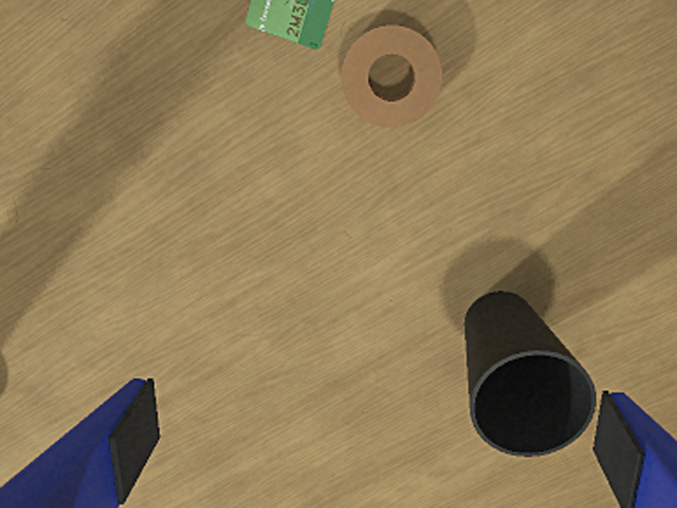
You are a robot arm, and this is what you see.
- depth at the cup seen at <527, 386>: 422 millimeters
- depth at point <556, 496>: 523 millimeters
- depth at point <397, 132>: 396 millimeters
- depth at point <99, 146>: 416 millimeters
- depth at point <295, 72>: 384 millimeters
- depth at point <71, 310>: 474 millimeters
